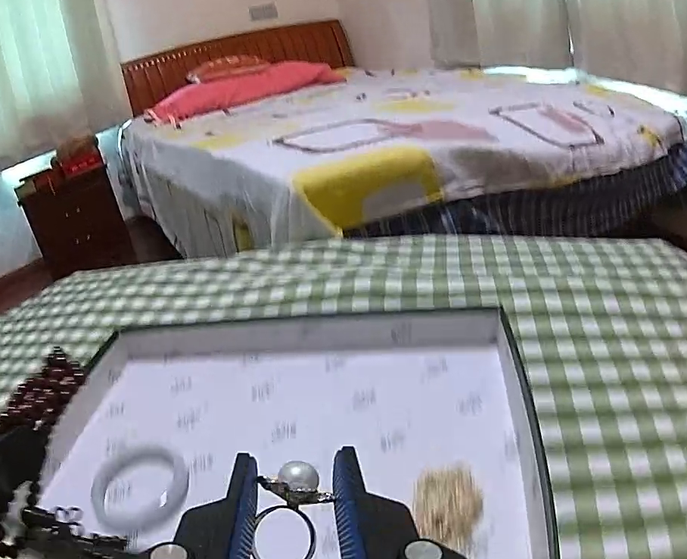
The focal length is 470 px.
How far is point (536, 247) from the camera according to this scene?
1.742 ft

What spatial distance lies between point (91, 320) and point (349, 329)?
12.77 inches

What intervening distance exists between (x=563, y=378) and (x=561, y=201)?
0.641 m

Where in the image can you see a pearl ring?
[284,521]

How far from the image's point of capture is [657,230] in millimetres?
1457

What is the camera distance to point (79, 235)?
1983 millimetres

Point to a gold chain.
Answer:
(450, 499)

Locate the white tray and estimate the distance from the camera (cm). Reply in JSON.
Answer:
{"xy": [523, 407], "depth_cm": 25.5}

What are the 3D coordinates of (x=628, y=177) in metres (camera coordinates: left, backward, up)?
(-0.687, -0.950, 0.270)

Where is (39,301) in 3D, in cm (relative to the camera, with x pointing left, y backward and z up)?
(46.9, -61.1, -1.8)

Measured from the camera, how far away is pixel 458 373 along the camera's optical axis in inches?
12.71

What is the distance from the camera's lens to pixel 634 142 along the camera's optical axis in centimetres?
96.8

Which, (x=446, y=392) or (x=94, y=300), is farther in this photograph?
(x=94, y=300)

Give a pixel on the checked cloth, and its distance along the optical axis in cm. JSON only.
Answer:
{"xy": [686, 438], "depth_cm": 23.4}

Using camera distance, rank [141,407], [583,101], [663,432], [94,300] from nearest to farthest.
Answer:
[663,432] → [141,407] → [94,300] → [583,101]

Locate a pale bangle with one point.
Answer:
(141, 484)

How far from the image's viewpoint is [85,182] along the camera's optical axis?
6.292ft

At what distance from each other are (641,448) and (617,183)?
0.895 metres

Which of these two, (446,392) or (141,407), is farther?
(141,407)

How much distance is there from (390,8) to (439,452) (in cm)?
261.2

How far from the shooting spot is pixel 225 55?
7.867 ft

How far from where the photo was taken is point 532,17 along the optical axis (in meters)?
1.497
